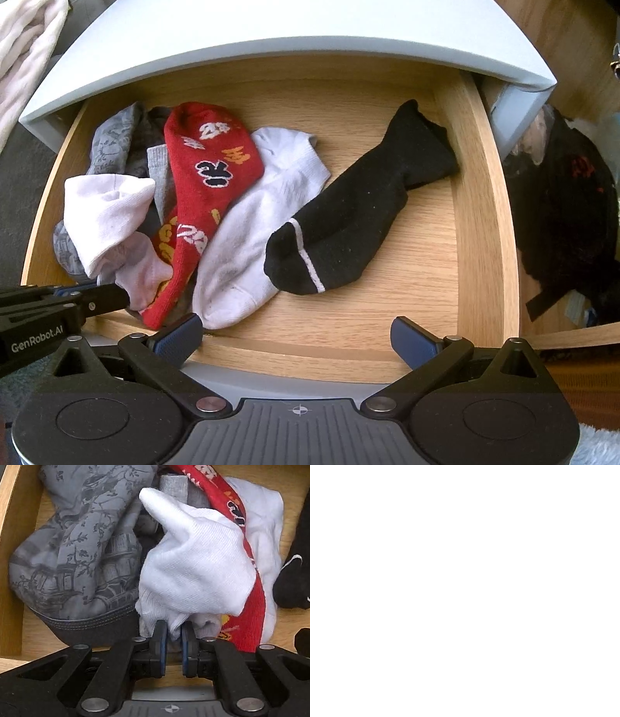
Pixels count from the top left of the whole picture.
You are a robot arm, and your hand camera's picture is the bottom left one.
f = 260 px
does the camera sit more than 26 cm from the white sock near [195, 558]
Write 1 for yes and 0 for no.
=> 0
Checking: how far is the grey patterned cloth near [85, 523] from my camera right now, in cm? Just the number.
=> 13.7
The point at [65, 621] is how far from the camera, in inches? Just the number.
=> 5.6
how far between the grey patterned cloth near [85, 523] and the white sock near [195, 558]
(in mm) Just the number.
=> 67
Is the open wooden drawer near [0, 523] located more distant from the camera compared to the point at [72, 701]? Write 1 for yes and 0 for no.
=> 1
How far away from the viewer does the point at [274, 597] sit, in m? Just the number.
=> 0.208
